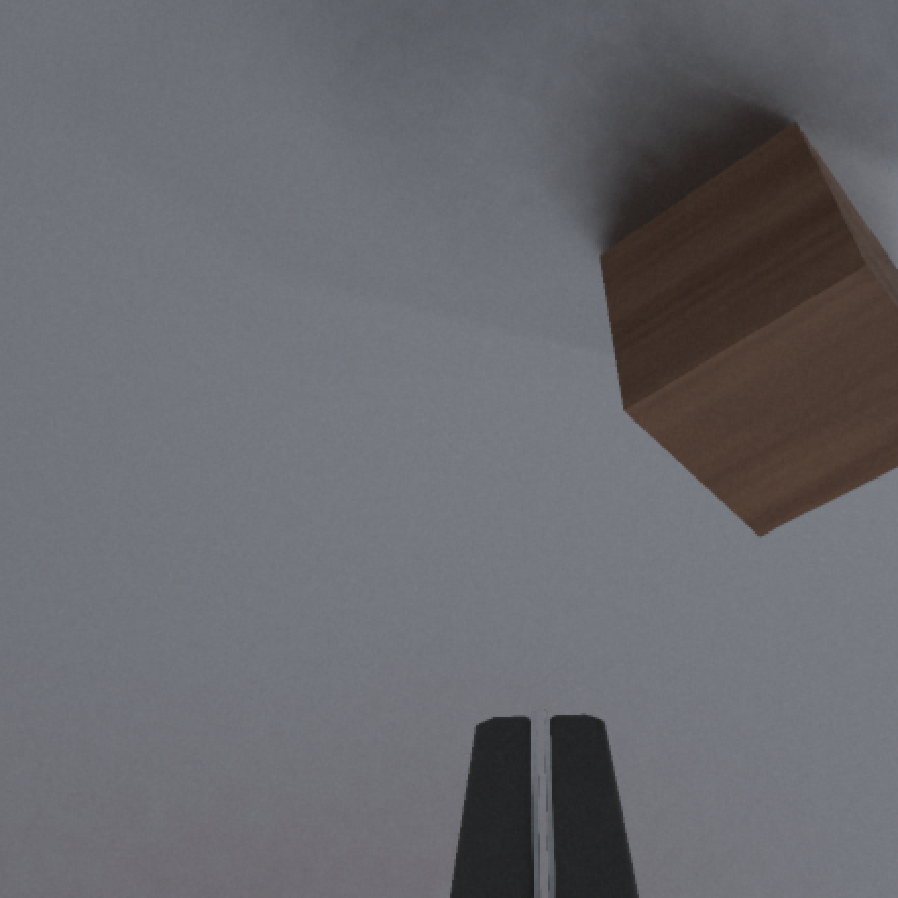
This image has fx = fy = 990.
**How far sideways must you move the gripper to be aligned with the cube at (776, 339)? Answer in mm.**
Right 31 millimetres

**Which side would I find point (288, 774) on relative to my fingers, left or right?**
Left

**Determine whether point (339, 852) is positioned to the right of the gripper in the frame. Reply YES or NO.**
NO

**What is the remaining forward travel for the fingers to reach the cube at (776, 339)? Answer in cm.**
2.6 centimetres

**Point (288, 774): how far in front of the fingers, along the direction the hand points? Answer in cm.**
11.0 centimetres

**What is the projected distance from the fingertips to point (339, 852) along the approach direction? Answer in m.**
0.126 metres

